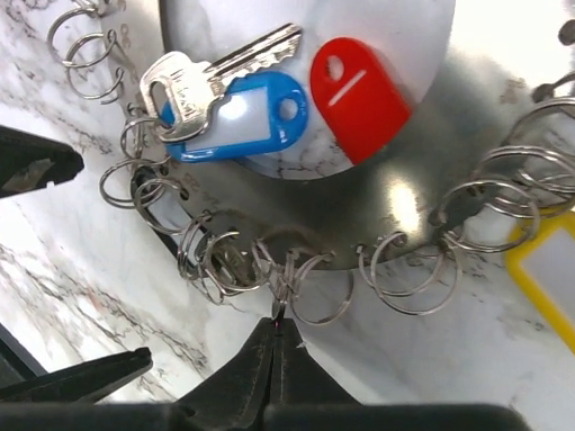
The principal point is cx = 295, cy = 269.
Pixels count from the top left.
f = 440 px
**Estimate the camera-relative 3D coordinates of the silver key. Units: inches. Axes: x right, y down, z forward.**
(-1.2, -2.2, 5.2)

